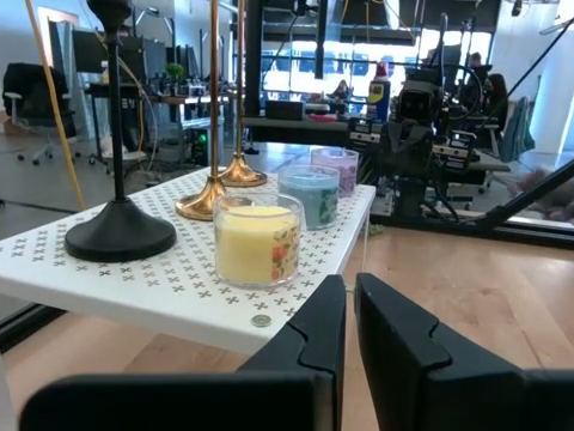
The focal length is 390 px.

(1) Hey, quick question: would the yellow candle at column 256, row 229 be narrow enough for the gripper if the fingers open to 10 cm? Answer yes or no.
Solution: yes
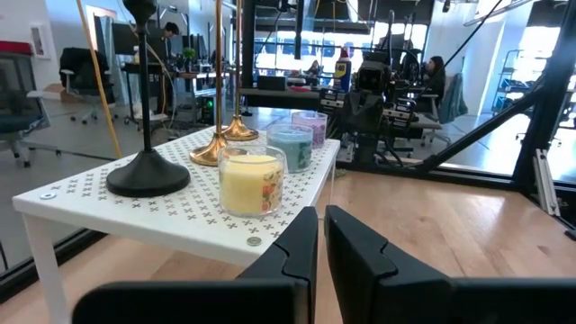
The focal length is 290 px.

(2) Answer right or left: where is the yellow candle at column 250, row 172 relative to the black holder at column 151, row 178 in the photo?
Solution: right
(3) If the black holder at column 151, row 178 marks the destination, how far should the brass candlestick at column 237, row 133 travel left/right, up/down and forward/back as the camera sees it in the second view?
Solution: left: 3.8 cm / down: 5.7 cm / back: 18.5 cm
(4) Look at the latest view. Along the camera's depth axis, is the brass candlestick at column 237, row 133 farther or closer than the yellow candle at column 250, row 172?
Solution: farther
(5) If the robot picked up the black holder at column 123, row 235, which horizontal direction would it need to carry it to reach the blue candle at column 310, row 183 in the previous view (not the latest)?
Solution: right
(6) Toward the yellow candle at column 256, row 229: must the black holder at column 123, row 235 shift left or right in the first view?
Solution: right
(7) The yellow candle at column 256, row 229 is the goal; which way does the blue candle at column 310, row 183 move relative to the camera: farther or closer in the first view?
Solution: closer
